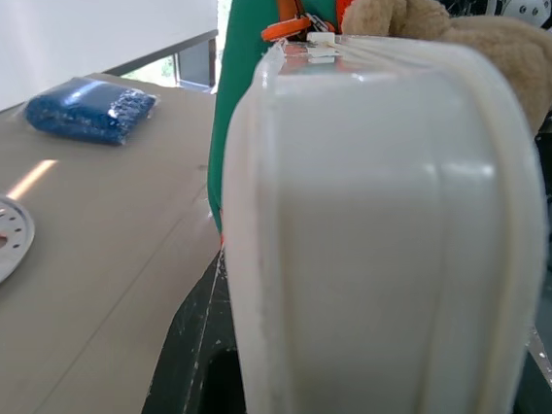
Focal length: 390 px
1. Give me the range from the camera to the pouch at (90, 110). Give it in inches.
22.8 in
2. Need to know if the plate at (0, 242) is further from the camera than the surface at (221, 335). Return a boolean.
true
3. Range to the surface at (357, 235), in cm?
6.3 cm
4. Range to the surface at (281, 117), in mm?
68 mm
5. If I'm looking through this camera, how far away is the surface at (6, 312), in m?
0.342 m
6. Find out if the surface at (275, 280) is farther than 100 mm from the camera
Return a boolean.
false
